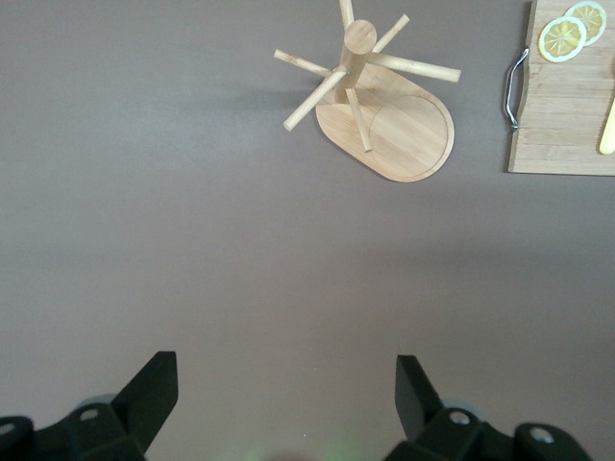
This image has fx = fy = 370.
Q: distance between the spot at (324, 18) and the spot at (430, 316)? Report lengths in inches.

19.6

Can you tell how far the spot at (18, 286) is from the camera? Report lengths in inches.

25.4

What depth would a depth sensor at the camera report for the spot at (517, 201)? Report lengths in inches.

23.0

